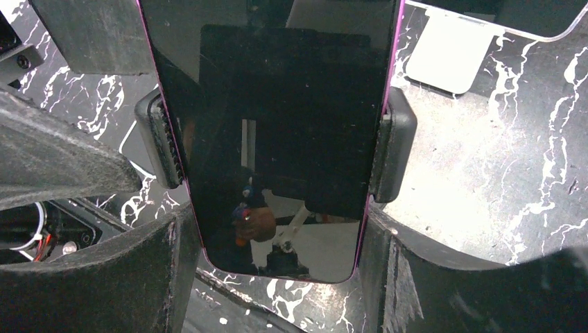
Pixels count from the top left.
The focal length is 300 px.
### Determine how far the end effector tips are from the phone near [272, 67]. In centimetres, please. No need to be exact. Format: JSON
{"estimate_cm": 8}

